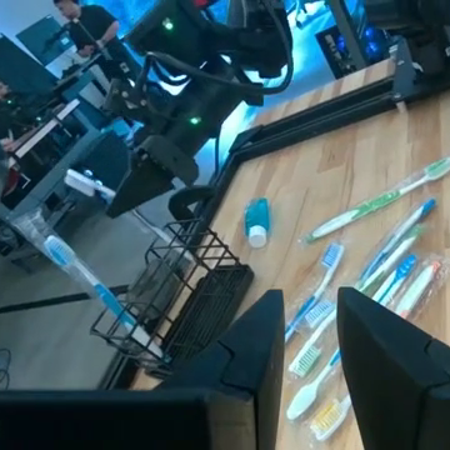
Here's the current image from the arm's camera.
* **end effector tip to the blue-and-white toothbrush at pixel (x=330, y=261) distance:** 32.5 centimeters.
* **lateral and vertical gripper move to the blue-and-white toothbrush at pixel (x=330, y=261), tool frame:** Right 4.6 centimeters, then down 12.4 centimeters.
